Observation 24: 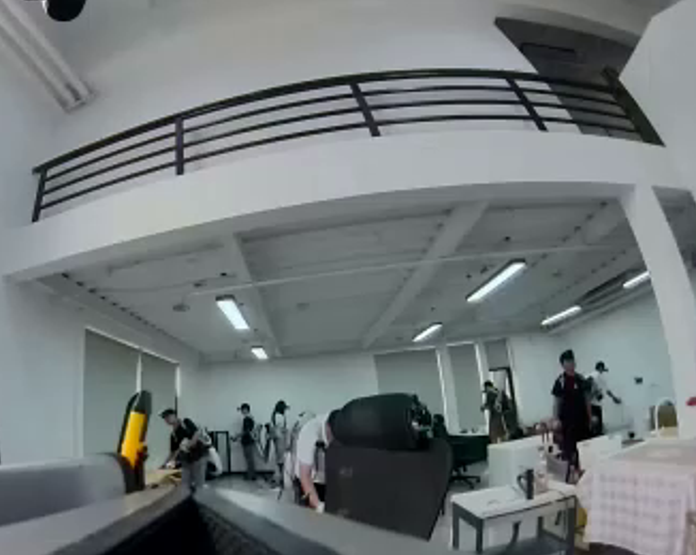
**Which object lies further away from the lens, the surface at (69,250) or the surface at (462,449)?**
the surface at (462,449)

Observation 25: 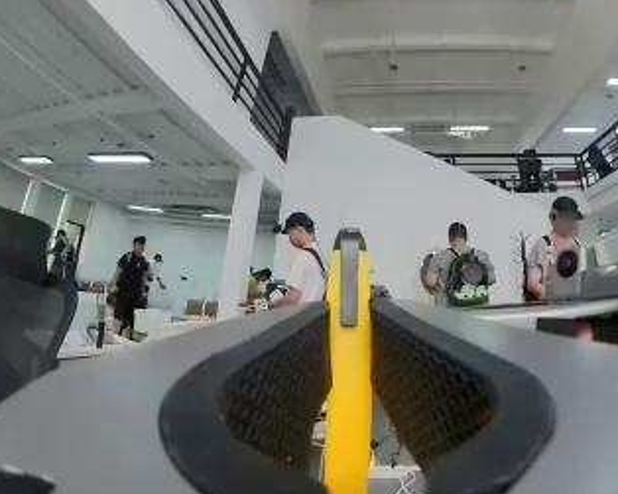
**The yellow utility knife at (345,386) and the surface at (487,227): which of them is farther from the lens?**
the surface at (487,227)

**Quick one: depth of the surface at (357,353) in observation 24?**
5.07 m

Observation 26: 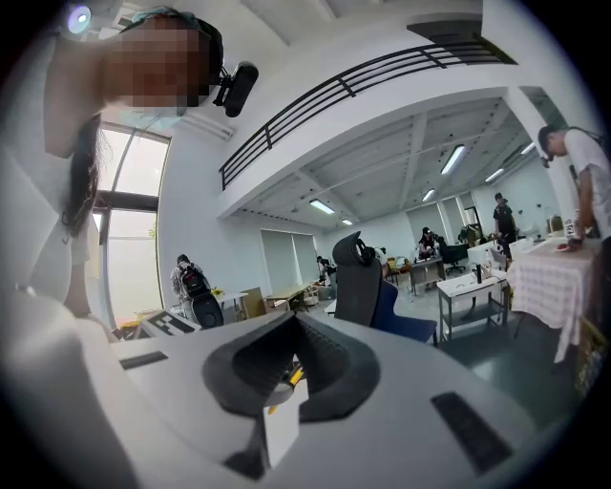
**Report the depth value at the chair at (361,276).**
0.64 m

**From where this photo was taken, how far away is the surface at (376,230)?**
4.24 m

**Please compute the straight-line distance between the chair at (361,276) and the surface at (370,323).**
0.21 m

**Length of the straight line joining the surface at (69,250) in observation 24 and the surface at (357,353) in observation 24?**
4.20 m

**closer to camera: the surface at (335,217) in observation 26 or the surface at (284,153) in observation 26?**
the surface at (284,153) in observation 26

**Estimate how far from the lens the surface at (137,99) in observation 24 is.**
2.52 m

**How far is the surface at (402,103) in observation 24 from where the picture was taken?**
2.67 m

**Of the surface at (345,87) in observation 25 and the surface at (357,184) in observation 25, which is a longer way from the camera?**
the surface at (345,87) in observation 25

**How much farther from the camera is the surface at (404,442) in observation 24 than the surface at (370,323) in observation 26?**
0.41 m

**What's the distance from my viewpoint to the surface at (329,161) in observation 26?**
2.17 m

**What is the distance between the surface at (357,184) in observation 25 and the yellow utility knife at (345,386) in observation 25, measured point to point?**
3.92 m

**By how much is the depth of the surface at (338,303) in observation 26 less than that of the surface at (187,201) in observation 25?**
4.74 m

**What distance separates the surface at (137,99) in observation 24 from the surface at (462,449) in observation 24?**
5.78 m

